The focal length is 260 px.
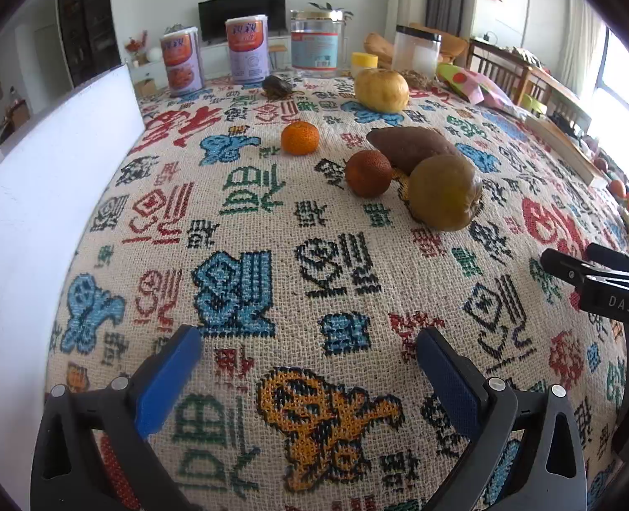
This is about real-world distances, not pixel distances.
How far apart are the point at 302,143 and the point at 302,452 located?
0.650 feet

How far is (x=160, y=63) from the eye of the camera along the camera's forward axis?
169.9 centimetres

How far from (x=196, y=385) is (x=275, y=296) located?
58 millimetres

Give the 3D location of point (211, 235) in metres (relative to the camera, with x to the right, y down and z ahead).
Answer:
(-0.062, -0.012, 0.148)

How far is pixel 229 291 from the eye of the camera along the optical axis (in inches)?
4.93

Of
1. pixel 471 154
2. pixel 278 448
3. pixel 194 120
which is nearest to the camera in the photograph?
pixel 278 448

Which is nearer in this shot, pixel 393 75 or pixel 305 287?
pixel 305 287

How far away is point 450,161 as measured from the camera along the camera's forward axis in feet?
0.42

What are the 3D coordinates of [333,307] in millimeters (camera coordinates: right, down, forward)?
(9, 25, 122)

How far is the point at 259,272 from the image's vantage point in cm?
13.3

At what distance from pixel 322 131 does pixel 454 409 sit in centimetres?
23.5

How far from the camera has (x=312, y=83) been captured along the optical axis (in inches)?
13.16

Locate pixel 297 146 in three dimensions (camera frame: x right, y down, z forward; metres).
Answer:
(-0.013, -0.086, 0.189)

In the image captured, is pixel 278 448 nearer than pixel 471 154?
Yes

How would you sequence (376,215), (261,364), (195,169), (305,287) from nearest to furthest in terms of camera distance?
1. (261,364)
2. (305,287)
3. (376,215)
4. (195,169)

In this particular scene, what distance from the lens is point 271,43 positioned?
1.80 metres

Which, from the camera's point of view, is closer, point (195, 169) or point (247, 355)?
point (247, 355)

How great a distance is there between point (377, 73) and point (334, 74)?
0.16 metres

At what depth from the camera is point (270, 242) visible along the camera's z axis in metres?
0.14

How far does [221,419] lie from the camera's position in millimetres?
87

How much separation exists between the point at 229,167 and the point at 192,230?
6.9 cm

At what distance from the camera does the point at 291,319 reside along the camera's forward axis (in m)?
0.12

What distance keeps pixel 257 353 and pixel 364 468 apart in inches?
2.75
